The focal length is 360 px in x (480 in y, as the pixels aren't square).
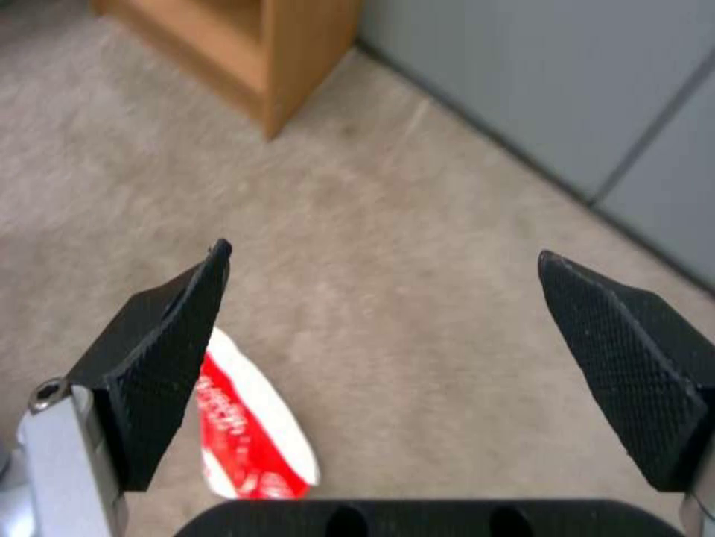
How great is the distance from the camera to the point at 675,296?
611 millimetres

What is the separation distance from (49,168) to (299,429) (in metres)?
0.429

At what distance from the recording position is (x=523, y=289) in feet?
1.788

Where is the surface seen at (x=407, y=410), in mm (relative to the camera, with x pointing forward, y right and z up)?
(423, 57, -125)

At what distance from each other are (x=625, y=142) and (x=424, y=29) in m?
0.382

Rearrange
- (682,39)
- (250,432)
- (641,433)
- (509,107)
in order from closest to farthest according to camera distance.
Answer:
(641,433) → (250,432) → (682,39) → (509,107)

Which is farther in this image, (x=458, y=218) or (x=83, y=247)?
(x=458, y=218)

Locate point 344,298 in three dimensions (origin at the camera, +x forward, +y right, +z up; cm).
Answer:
(47.5, -1.8, -3.0)

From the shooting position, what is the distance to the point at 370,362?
44.0 cm

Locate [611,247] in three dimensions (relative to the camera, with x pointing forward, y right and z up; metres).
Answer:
(0.630, 0.444, 0.026)

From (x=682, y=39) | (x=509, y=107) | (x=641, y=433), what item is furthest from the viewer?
(x=509, y=107)

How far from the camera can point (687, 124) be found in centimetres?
55.8

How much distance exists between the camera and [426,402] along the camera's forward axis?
43.2 centimetres

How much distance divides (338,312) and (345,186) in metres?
0.176

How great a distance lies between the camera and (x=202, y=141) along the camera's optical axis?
0.551 metres

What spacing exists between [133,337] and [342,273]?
0.409m

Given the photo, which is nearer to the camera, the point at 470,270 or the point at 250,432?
the point at 250,432

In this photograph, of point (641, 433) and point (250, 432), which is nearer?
point (641, 433)

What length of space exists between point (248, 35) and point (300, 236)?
27.5 centimetres

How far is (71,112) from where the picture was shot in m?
0.524

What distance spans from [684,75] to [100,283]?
2.708ft

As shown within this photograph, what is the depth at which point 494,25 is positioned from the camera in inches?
24.61

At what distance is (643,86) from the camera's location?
1.844 ft
